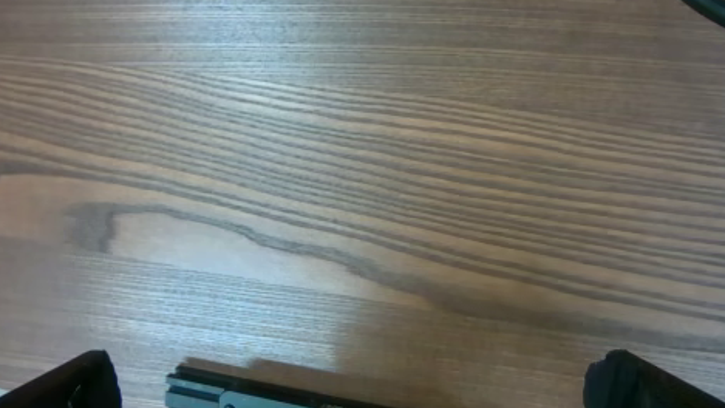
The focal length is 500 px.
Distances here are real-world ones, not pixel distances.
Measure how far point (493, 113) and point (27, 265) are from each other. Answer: Roughly 15.8 in in a straight line.
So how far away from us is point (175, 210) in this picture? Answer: Around 15.4 in.
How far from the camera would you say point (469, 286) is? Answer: Depth: 14.1 in.
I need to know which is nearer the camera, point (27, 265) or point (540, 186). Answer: Point (540, 186), by the look of it.
